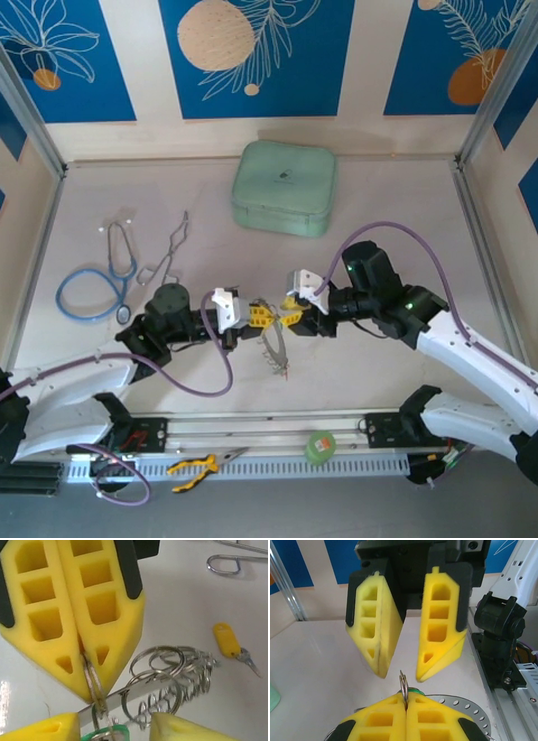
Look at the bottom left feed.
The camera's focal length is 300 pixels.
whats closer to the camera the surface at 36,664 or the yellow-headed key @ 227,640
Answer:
The surface at 36,664 is closest.
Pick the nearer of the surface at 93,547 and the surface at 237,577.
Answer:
the surface at 93,547
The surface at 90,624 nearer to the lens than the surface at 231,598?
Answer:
yes
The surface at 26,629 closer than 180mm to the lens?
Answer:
yes
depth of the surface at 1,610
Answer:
Close to 96mm.
